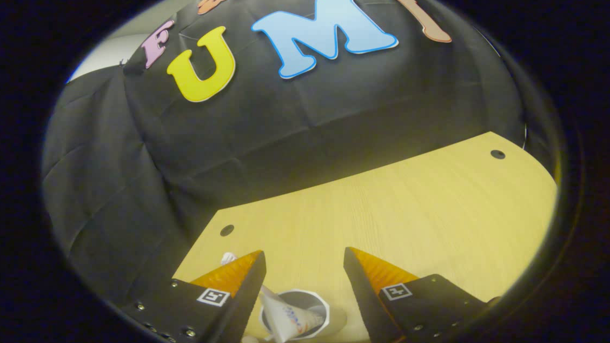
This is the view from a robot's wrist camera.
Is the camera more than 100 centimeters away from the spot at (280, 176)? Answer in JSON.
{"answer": false}
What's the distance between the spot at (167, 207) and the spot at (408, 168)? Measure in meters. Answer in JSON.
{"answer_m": 0.973}
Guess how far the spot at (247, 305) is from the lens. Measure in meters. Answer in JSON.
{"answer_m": 0.074}
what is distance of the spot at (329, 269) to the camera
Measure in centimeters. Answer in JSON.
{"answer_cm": 23.9}
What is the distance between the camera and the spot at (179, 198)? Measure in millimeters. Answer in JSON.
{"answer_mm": 679}
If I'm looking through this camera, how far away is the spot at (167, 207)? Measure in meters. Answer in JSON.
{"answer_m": 0.626}
